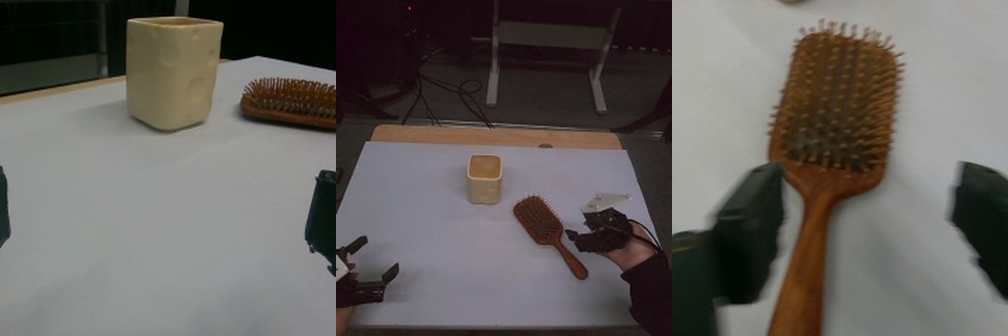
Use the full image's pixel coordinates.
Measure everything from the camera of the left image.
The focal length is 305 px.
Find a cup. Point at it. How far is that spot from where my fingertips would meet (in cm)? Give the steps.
Where the fingertips would meet: at (154, 188), depth ≈ 11.4 cm
Cup: at (171, 72), depth ≈ 30.4 cm
Forward = object depth − fingertip depth = 30.4 − 11.4 = 19.0 cm
Right of the fingertips ≈ 3.3 cm
Down from the fingertips ≈ -10.4 cm
Distance = √(forward² + right² + down²) = √(19.0² + 3.3² + (-10.4)²) = 21.9 cm
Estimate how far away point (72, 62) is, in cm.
182.2
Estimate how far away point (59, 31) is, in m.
1.745
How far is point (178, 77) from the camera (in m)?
0.308
